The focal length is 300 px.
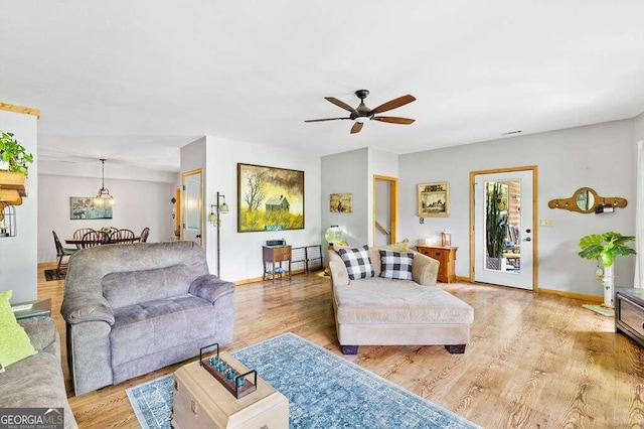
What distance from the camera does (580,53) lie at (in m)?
2.44

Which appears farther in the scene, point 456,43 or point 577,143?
point 577,143

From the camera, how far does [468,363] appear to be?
2646 mm

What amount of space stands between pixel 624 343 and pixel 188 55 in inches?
193

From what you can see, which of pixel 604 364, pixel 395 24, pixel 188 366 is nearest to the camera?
pixel 188 366

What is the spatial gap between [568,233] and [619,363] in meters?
2.52

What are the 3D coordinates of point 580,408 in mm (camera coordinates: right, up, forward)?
(1757, -1319, 2037)

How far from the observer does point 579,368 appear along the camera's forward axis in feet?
8.37

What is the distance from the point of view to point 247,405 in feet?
4.54

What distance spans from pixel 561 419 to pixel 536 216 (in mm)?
3771

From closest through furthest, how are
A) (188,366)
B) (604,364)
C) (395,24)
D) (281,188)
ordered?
1. (188,366)
2. (395,24)
3. (604,364)
4. (281,188)

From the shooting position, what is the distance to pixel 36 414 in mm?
1312

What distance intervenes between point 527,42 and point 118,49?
318cm

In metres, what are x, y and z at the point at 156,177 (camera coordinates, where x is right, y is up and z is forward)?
(-5.05, 1.12, 9.12)

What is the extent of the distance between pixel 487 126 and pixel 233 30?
387 centimetres

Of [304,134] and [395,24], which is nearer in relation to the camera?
[395,24]

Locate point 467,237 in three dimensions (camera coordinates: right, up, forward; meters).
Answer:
(2.73, -0.42, 5.61)

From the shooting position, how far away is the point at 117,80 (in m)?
2.89

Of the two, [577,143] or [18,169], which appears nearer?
[18,169]

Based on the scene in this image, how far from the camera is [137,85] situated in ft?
9.86

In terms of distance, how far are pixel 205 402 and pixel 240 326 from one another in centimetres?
207

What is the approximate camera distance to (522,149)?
5020mm

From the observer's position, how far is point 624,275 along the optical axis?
417cm
